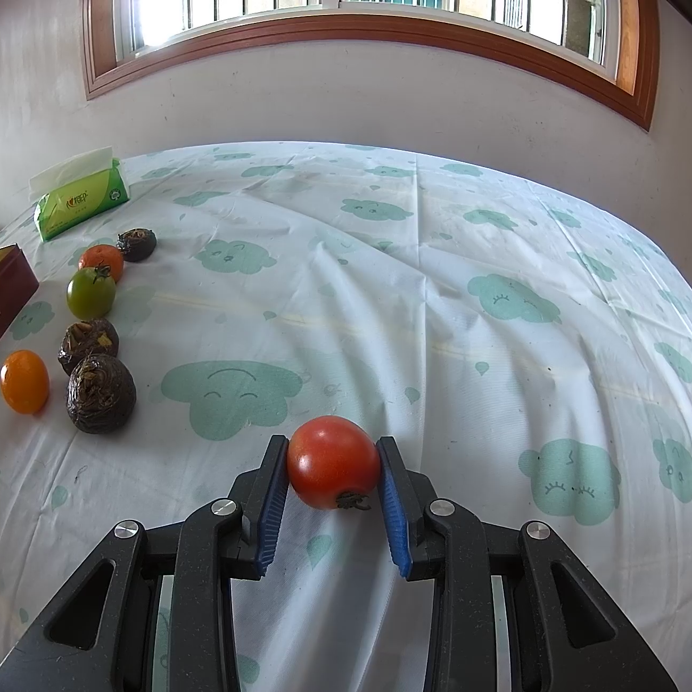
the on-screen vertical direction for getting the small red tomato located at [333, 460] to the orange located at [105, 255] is up
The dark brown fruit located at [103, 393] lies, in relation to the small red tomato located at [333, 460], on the left side of it in the image.
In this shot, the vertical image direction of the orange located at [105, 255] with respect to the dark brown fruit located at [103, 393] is up.
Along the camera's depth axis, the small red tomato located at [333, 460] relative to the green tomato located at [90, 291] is closer.
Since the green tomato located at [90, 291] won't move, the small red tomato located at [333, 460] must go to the left in the image to meet it.
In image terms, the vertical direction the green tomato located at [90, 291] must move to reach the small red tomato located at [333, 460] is down.
